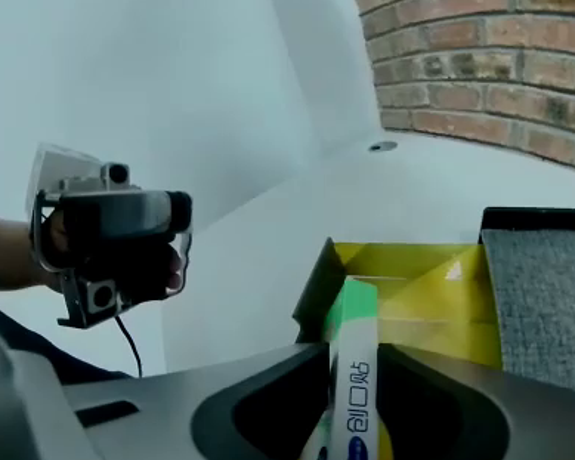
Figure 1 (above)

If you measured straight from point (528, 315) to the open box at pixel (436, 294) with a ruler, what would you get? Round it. 9 centimeters
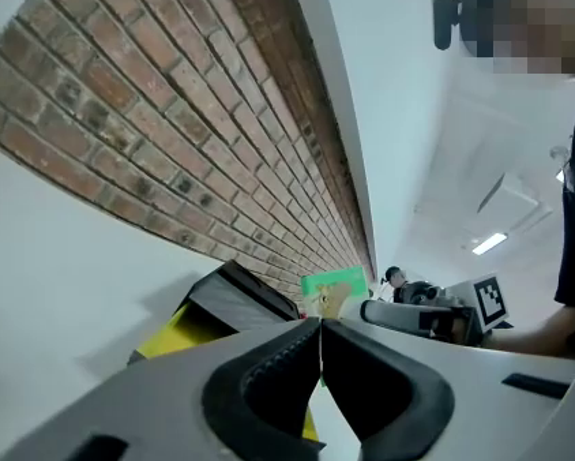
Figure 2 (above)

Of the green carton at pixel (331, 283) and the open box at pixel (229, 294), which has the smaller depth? The green carton
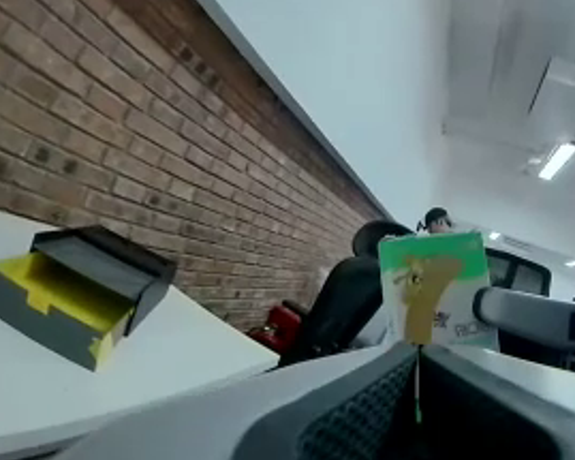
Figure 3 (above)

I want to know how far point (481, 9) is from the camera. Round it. 193 centimeters
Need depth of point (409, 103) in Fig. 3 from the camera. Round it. 227 centimeters
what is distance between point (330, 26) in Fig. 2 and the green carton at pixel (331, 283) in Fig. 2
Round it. 59 centimeters
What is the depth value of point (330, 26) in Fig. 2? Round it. 37 centimeters
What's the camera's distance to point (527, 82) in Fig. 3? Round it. 237 centimeters
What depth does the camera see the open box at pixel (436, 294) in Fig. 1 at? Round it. 16 centimeters
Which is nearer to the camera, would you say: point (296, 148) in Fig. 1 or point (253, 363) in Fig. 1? Point (253, 363) in Fig. 1
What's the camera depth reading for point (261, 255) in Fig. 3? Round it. 168 centimeters
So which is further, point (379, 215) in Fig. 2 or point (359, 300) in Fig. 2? Point (379, 215) in Fig. 2
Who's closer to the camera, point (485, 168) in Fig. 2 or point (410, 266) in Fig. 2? Point (485, 168) in Fig. 2
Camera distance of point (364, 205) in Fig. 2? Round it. 127 centimeters
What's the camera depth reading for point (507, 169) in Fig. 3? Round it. 410 centimeters
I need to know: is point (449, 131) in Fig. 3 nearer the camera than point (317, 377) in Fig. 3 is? No
